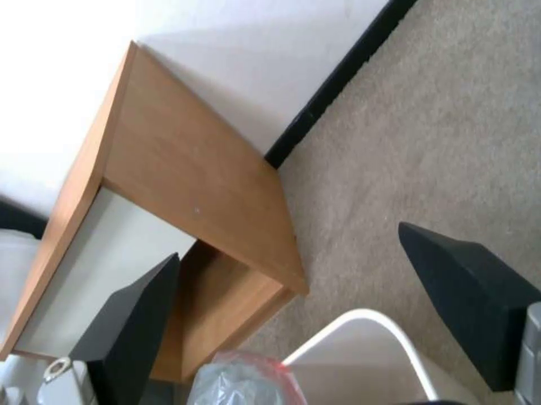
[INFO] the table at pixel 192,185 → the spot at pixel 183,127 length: 113 mm
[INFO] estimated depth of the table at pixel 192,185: 464 mm
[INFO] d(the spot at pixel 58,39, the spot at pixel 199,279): 516 mm
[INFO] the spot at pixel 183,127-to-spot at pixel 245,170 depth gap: 119 mm
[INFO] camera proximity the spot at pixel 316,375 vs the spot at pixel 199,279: the spot at pixel 316,375
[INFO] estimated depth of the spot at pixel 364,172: 584 mm
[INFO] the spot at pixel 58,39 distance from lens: 525 mm
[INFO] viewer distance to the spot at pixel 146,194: 377 mm
